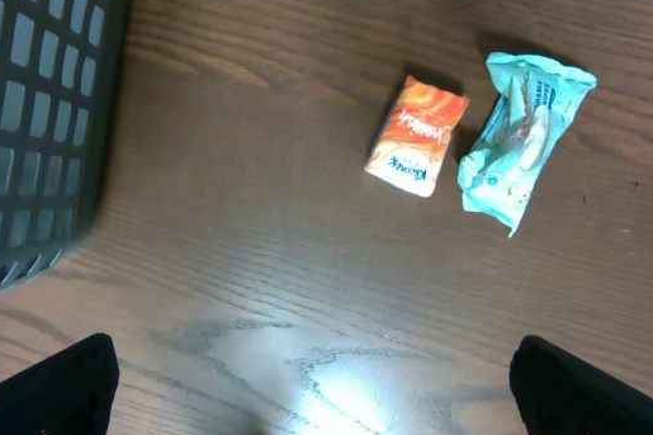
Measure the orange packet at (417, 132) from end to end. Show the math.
True size ≈ 7.3 cm
Endpoints: (396, 185), (435, 88)
Apparent size = √((435 − 396)² + (185 − 88)²) = 105 px
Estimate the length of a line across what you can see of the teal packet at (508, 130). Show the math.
True size ≈ 11.7 cm
Endpoints: (465, 210), (548, 59)
Apparent size = √((548 − 465)² + (210 − 59)²) = 172 px
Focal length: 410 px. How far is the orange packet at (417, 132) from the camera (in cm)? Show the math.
Distance = focal length × true size / apparent size = 410 × 7.3 / 105 = 28.5 cm
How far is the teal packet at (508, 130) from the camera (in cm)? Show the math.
Distance = focal length × true size / apparent size = 410 × 11.7 / 172 = 27.9 cm
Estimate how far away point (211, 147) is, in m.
0.335
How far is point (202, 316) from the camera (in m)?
0.339
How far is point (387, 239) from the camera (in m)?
0.322
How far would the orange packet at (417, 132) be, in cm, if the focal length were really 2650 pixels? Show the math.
Distance = focal length × true size / apparent size = 2650 × 7.3 / 105 = 184.2 cm
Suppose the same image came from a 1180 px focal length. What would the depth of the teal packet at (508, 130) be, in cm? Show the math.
Distance = focal length × true size / apparent size = 1180 × 11.7 / 172 = 80.3 cm
